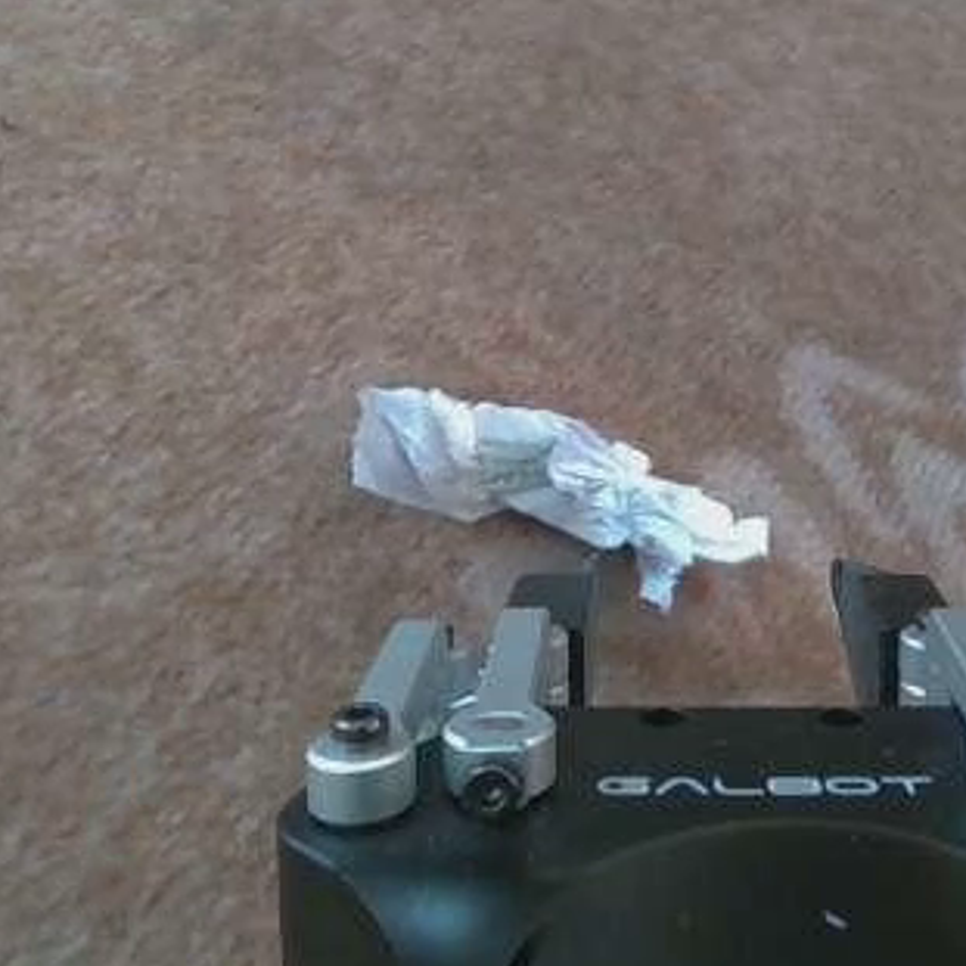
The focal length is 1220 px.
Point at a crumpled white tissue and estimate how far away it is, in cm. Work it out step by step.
Pixel: (545, 470)
Opposite edges: (359, 411), (737, 561)
Span in pixels = √((737 − 359)² + (561 − 411)²) = 407 px
True span ≈ 7.9 cm
Depth = focal length × true span / span in pixels = 1220 × 7.9 / 407 = 23.7 cm
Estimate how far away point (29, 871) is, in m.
0.167
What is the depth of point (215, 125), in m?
0.274
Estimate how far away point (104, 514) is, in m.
0.206
